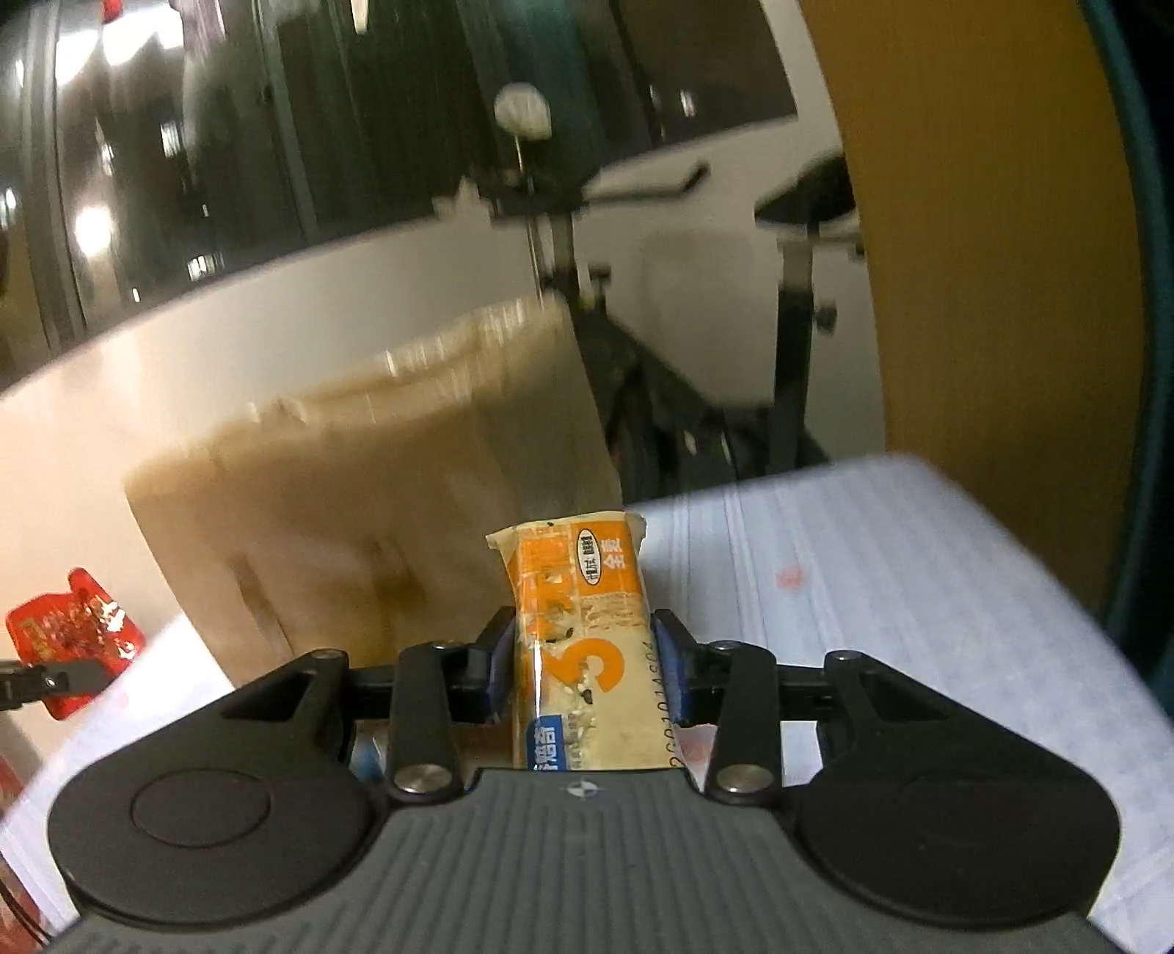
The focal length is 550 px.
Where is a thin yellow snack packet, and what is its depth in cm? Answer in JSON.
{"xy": [588, 690], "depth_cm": 10.8}
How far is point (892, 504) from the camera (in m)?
0.43
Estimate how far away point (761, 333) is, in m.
1.21
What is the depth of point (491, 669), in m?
0.10
